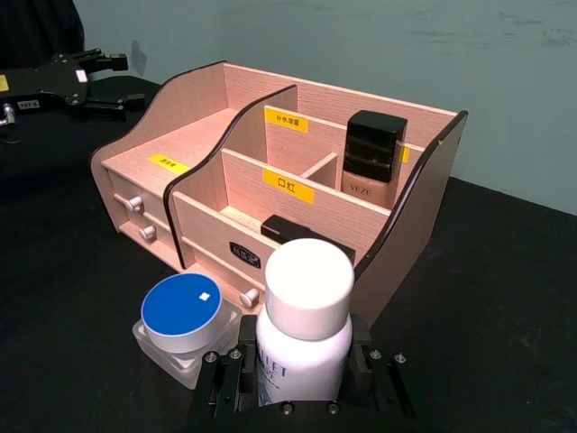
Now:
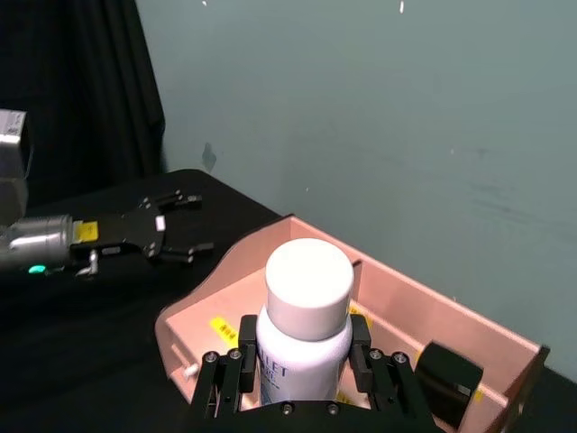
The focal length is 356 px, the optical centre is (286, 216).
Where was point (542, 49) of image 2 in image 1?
out of view
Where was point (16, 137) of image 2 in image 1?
out of view
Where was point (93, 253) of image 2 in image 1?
[6, 105]
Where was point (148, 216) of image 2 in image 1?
[66, 69]
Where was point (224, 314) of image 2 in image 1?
[163, 152]
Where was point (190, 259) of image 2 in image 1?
[120, 107]
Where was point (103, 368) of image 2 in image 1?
[47, 234]
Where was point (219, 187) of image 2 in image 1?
[154, 87]
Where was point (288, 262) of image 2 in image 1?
moved
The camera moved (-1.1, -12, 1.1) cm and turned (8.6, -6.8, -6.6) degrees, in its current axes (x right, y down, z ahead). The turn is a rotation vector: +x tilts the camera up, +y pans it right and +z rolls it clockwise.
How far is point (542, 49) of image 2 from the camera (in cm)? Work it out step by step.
In image 1: out of view, so can't triangulate
Depth ≈ 32.7 cm
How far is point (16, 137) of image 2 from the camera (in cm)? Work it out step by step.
In image 1: out of view, so can't triangulate
Depth ≈ 27.2 cm
